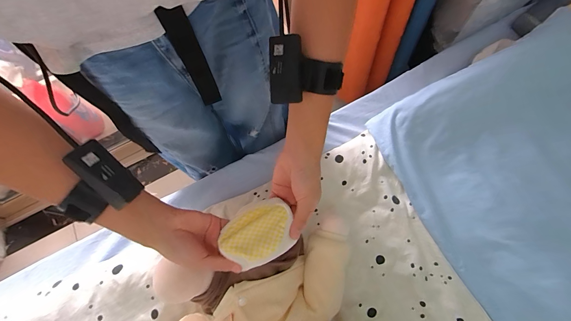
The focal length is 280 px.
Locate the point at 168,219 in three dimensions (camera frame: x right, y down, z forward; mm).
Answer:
(-138, 69, 330)

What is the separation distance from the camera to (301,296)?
421 millimetres

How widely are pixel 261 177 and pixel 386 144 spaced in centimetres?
27.9

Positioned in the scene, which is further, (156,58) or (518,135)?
(518,135)

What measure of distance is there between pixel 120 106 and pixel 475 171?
0.64 metres

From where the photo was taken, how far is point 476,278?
0.49m

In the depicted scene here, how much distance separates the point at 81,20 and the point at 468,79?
24.36 inches

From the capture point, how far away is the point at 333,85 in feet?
1.04

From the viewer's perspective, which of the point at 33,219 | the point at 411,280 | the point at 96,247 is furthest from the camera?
the point at 33,219

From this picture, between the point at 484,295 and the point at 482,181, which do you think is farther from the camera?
the point at 482,181

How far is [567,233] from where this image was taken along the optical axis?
1.520ft

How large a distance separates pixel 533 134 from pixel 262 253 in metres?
0.53

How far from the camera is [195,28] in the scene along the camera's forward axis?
0.37 m

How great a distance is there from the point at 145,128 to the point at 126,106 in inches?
2.43

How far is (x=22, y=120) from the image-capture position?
260mm

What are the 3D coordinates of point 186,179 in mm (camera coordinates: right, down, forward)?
(-322, 63, 913)

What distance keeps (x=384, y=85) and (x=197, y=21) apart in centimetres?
49.0

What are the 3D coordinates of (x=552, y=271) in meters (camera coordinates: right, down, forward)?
(0.437, 0.181, 0.459)

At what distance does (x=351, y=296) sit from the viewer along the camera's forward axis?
20.19 inches

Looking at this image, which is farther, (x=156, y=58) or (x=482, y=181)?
(x=482, y=181)

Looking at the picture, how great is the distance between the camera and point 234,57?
1.559 feet

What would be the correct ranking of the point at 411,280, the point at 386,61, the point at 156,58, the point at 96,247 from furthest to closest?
the point at 386,61 > the point at 96,247 > the point at 411,280 > the point at 156,58

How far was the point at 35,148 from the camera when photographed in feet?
0.86
